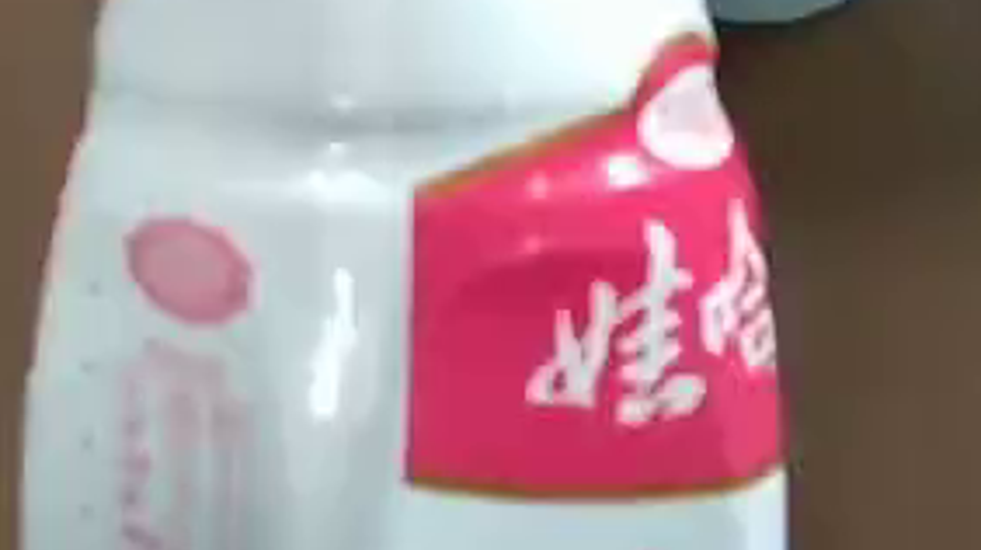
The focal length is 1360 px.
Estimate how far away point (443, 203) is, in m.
0.084
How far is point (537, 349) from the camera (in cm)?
8.5
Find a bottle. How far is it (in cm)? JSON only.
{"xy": [405, 485], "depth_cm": 8.4}
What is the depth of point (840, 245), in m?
0.235
